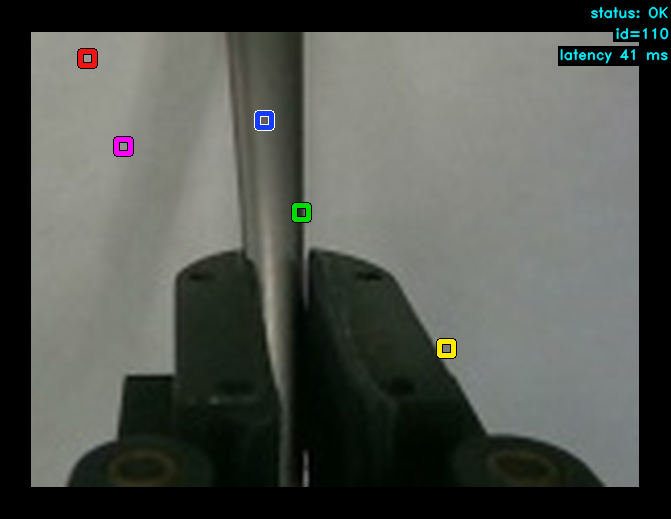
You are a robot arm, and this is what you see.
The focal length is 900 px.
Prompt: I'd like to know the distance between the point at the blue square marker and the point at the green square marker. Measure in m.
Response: Approx. 0.013 m.

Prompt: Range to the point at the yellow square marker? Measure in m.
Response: Approx. 0.143 m.

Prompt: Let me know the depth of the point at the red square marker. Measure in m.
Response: Approx. 0.133 m.

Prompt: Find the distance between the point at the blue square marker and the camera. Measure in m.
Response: Approx. 0.116 m.

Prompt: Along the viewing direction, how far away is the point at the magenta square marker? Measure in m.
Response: Approx. 0.133 m.

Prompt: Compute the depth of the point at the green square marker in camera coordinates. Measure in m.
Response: Approx. 0.117 m.

